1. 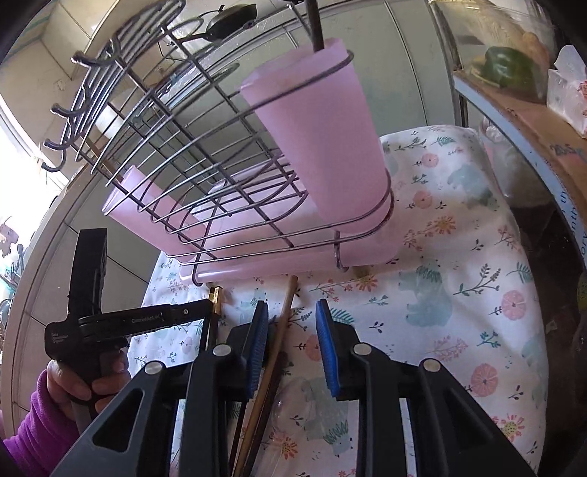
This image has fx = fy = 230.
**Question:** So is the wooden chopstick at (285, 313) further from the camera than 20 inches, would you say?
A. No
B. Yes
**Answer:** A

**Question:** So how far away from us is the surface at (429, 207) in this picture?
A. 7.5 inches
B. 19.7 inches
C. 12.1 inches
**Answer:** A

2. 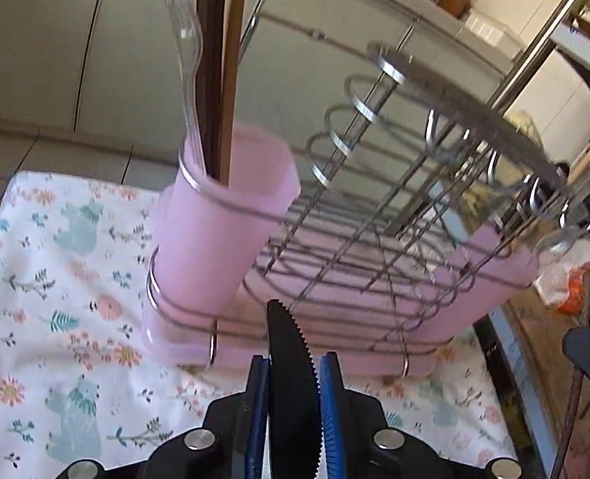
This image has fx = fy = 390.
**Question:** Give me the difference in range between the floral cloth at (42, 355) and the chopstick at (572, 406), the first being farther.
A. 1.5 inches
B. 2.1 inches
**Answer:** A

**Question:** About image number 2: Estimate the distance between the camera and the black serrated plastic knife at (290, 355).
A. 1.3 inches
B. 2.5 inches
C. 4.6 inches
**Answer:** C

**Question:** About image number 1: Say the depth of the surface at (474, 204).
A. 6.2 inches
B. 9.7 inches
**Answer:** A

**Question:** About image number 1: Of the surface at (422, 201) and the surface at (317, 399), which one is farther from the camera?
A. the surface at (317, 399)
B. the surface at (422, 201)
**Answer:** B

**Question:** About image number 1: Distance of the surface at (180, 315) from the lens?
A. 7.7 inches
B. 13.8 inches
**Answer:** A

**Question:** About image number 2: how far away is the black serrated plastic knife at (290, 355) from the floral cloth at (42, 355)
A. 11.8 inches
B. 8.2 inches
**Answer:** B

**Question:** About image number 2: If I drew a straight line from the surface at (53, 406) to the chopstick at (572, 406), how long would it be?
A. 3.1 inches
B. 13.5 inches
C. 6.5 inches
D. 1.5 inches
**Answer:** B

